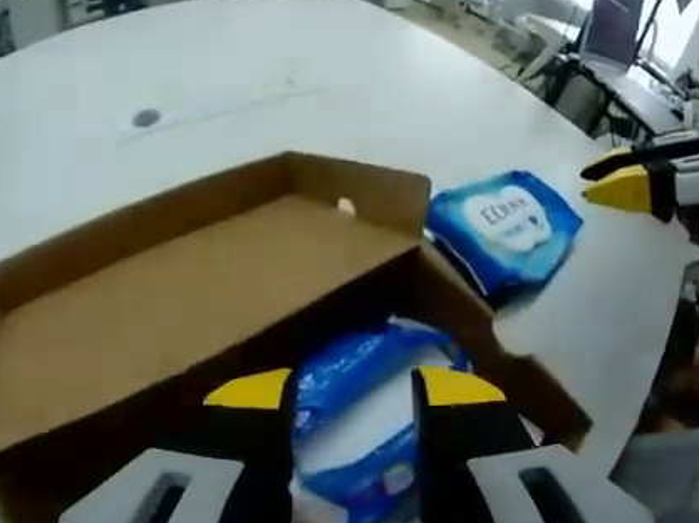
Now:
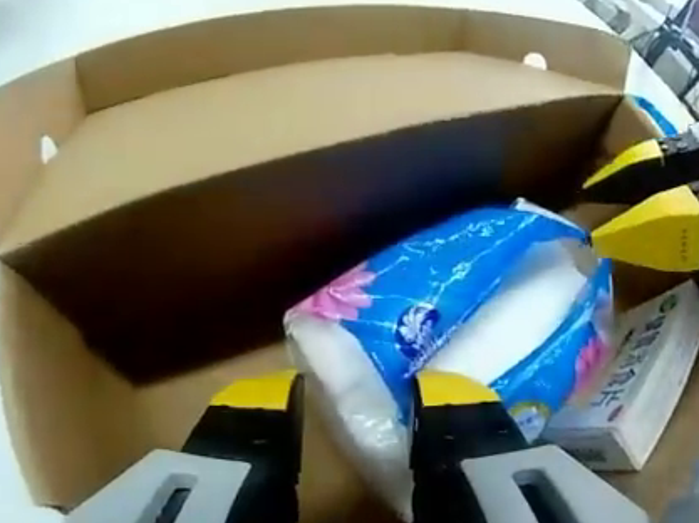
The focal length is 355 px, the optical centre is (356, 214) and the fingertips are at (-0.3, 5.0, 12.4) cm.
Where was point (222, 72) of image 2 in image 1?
[93, 268]
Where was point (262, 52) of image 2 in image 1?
[108, 250]
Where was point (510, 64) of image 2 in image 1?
[329, 209]
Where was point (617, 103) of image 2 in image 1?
[415, 251]
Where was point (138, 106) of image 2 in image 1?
[42, 306]
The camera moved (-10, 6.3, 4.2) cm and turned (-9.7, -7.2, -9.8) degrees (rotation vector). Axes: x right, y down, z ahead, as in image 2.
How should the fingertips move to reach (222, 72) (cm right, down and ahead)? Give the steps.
Same point in image 1: (93, 268)
Lens distortion: too large to triangulate
Depth ≈ 19.9 cm
Right of the camera ≈ -8.5 cm
Down from the camera ≈ -8.9 cm
From the fingertips = (right, down, depth) - fingertips = (-8.5, -8.9, 19.9) - (-0.3, 5.0, 12.4) = (-8.2, -13.9, 7.5) cm
Between the fingers? no
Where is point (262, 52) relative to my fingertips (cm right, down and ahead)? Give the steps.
Same point in image 1: (108, 250)
Lens distortion: too large to triangulate
Depth ≈ 20.5 cm
Right of the camera ≈ -6.1 cm
Down from the camera ≈ -10.4 cm
From the fingertips = (right, down, depth) - fingertips = (-6.1, -10.4, 20.5) - (-0.3, 5.0, 12.4) = (-5.8, -15.4, 8.1) cm
Between the fingers? no
